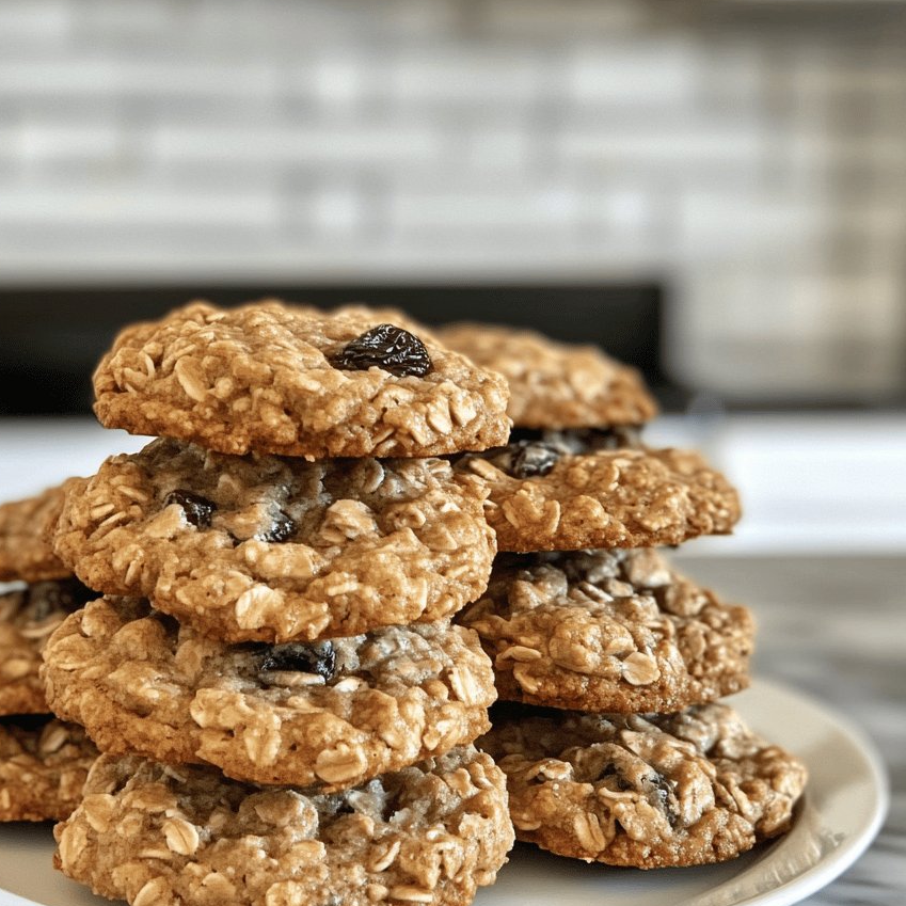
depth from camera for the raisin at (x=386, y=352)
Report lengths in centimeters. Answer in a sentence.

The z-distance from the camera to the raisin at (x=386, y=352) is 34.4 cm.

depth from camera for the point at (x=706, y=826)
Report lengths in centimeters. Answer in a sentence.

The z-distance from the camera to the point at (x=706, y=826) is 35.7 cm.

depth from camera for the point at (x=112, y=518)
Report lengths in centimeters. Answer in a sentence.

The z-distance from the camera to the point at (x=112, y=518) is 34.0 cm.

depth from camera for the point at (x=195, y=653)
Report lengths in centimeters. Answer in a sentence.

The z-distance from the camera to the point at (x=195, y=653) is 33.4 cm.

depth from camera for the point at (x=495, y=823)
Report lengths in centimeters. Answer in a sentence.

The z-distance from the camera to the point at (x=495, y=823) is 33.7 cm.

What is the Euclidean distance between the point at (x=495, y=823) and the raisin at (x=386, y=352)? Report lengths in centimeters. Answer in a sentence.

A straight line from the point at (x=495, y=823) to the raisin at (x=386, y=352) would be 7.9 cm long.

